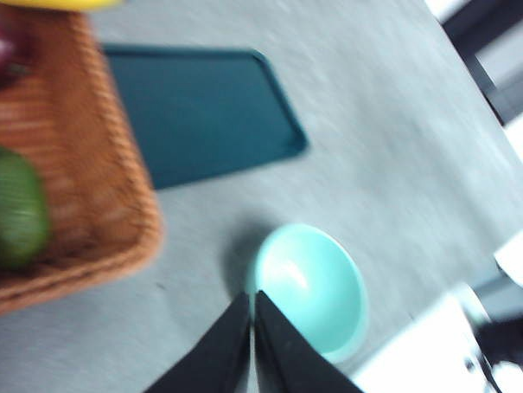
Would a rule saying the gripper must be to the right of the avocado seen at (9,211), in the camera's view, be satisfied?
1: no
2: yes
2
Of the gripper's right or left sides in the wrist camera view, which one lacks the avocado seen at (9,211)?
1: left
2: right
2
With sorted(objs, key=lambda o: o.x), would the brown woven basket seen at (60,117) appear before or after a detection at the image's centre column?
1: after
2: before
2
